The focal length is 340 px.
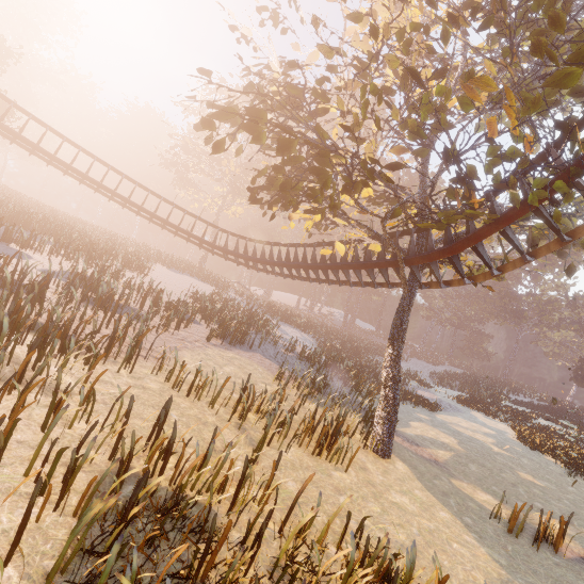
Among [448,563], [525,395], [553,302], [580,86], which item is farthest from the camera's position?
[553,302]

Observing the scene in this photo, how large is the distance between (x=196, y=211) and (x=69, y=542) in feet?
248

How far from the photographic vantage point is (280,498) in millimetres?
7114

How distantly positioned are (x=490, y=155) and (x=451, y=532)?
9.45 m

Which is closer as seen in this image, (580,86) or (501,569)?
(501,569)

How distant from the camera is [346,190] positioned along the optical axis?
9.48m

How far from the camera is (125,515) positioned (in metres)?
4.24

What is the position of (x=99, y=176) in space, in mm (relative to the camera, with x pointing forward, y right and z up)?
(69978, -39133, 23431)

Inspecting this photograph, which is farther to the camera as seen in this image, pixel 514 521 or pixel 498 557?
pixel 514 521

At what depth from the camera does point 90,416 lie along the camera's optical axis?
21.6 ft

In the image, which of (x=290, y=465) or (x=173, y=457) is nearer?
(x=173, y=457)

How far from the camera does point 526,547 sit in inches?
379

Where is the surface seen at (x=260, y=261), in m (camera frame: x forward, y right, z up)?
(22.74, -2.09, 1.99)

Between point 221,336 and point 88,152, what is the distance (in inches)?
593

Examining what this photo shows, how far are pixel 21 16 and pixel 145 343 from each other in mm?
55739

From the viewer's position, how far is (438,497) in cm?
1076

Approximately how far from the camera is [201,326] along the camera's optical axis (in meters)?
18.1

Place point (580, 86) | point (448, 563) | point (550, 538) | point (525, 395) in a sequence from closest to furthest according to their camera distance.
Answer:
1. point (448, 563)
2. point (580, 86)
3. point (550, 538)
4. point (525, 395)

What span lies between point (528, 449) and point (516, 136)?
19593 mm

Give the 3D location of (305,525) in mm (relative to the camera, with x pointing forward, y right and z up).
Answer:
(6176, 244, -4302)

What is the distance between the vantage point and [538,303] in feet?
166

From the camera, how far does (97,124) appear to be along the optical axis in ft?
259

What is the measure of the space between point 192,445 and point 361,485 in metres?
4.90
